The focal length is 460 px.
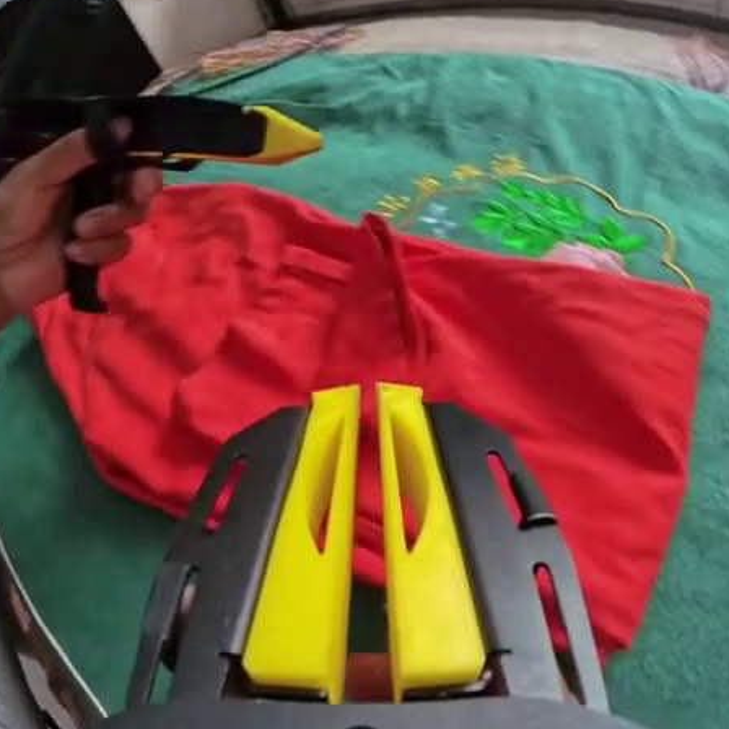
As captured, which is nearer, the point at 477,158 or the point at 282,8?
the point at 477,158

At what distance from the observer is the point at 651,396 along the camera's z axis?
0.248 m

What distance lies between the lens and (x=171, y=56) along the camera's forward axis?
1.249 m

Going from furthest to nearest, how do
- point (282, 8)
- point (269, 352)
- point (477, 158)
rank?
point (282, 8)
point (477, 158)
point (269, 352)

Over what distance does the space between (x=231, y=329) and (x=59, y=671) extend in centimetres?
33.0

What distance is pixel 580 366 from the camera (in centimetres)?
27.2

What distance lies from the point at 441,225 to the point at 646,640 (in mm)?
380

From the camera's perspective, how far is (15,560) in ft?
1.132

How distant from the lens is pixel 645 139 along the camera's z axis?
41.5cm

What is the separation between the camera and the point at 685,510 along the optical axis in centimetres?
22.9

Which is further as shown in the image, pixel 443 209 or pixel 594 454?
pixel 443 209

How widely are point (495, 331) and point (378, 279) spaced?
4.04 inches

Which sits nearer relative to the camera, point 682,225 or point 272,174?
point 682,225

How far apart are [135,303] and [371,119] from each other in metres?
0.398

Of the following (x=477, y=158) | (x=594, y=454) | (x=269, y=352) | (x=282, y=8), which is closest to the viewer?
(x=594, y=454)

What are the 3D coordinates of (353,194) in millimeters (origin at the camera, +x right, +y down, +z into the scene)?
(-13, -192, 504)

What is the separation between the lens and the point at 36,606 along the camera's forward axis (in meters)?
0.311

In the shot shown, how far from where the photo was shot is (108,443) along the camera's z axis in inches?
13.93

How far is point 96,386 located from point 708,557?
514mm

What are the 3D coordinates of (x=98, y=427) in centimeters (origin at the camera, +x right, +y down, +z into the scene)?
(-23.7, 5.1, 36.8)

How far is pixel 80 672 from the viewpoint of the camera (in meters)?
0.267

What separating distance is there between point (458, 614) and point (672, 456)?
23.1 cm

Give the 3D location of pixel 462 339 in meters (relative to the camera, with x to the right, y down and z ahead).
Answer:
(0.069, -0.019, 0.321)
